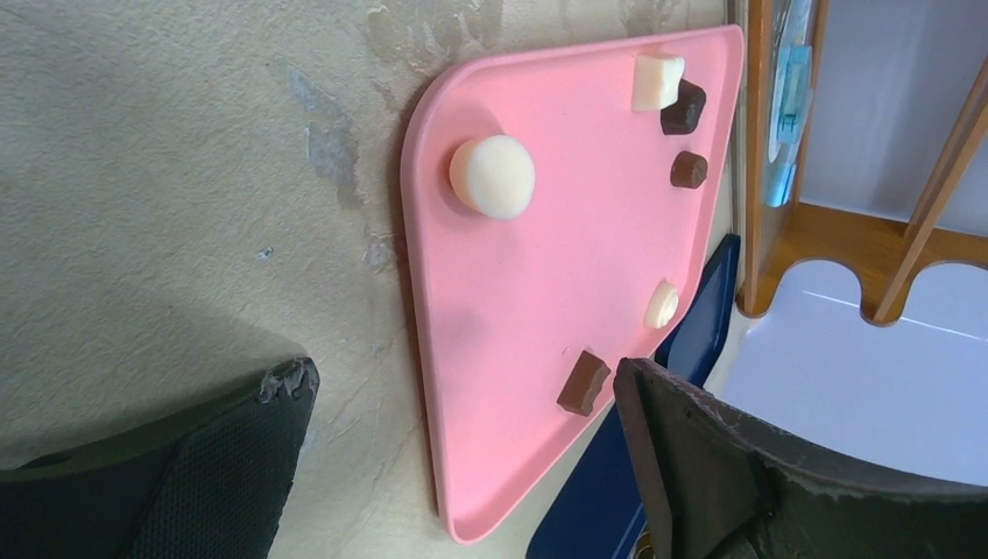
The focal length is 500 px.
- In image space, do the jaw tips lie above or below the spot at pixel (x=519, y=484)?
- In the 2D image, the jaw tips are above the spot at pixel (x=519, y=484).
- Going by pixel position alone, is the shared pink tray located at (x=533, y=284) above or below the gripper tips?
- The shared pink tray located at (x=533, y=284) appears above the gripper tips in the frame.
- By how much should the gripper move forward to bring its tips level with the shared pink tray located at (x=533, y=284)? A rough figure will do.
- Something like 8 cm.
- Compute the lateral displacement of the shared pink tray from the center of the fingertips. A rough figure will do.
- Just about 2 cm to the right.
